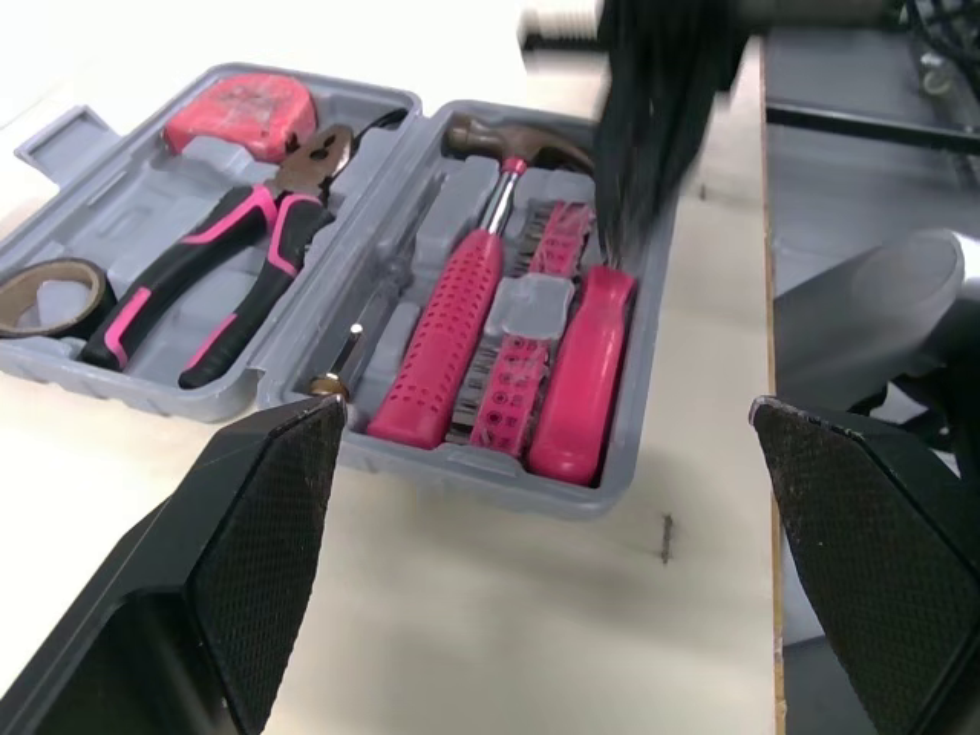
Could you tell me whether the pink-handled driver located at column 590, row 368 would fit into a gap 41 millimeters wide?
Yes

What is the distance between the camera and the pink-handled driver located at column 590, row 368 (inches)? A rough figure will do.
8 inches

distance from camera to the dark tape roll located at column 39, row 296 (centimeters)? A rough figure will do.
22 centimeters

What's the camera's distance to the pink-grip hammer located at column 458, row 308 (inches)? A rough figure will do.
9 inches

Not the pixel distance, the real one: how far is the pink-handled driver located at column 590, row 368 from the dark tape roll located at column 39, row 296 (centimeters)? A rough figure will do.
20 centimeters

